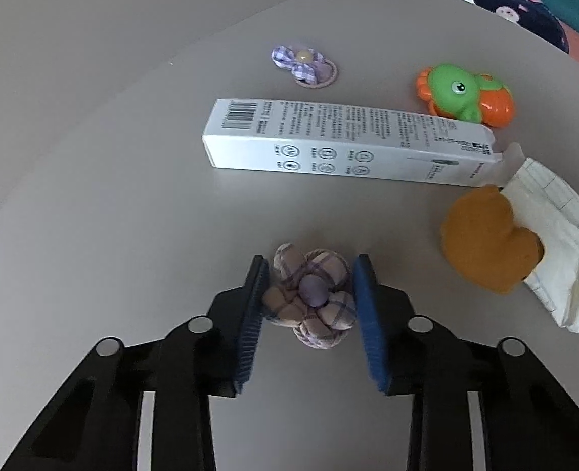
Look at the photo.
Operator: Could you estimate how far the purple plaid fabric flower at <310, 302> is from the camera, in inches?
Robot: Maybe 4.2 inches.
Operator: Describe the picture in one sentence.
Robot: A black gripper is around a plaid fabric flower on a grey surface, with a long white box, a similar small flower, a green and orange object, a brown item and something white and crumpled nearby.
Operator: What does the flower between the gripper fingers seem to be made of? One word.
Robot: Fabric
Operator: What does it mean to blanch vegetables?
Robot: Boil briefly, then cool in ice water
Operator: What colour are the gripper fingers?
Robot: Black
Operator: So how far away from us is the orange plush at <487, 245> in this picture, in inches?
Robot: Depth: 4.0 inches.
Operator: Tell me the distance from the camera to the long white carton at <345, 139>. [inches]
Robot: Estimated at 5.2 inches.
